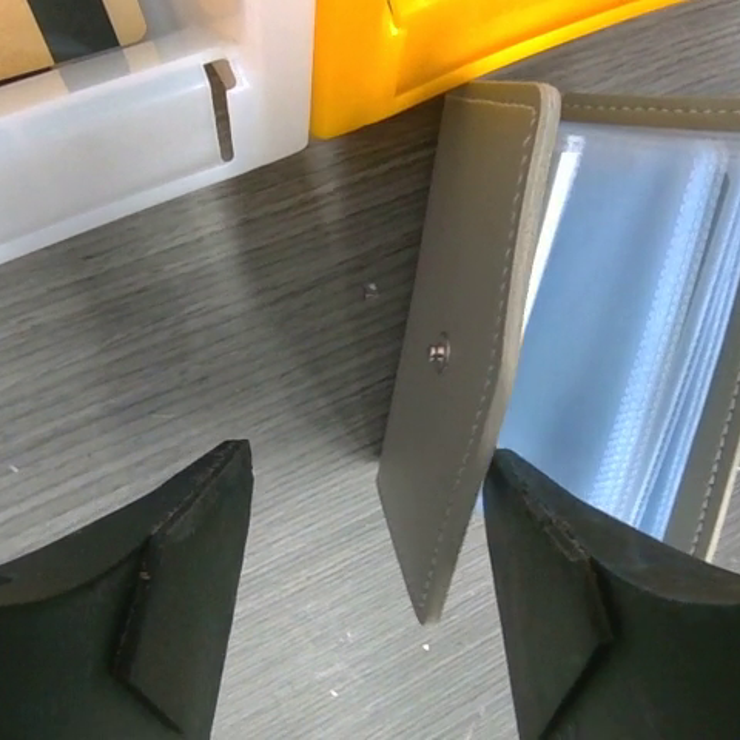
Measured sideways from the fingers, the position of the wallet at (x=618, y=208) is 0.053 m to the right.
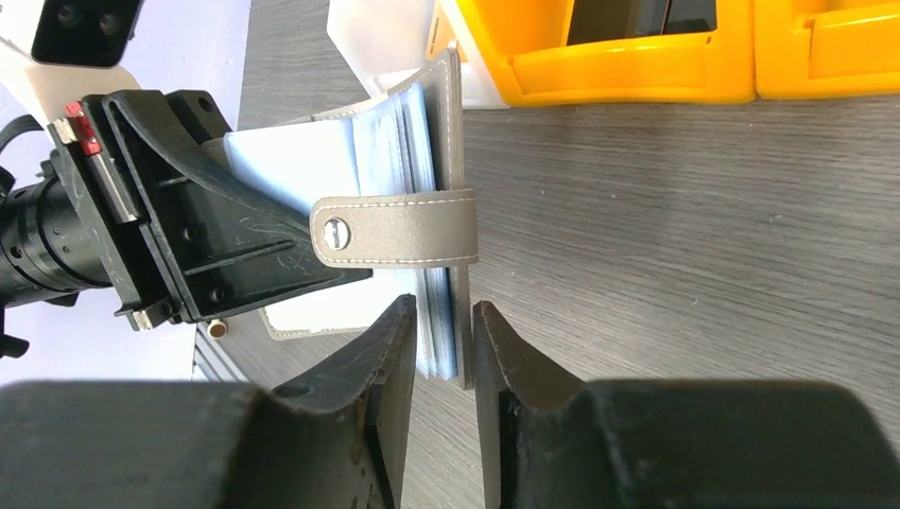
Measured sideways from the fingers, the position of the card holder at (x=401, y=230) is 0.011 m to the left.
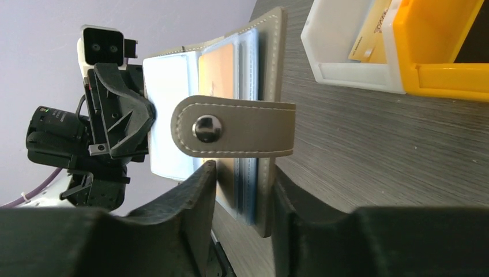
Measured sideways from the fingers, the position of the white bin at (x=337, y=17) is 0.113 m to the right.
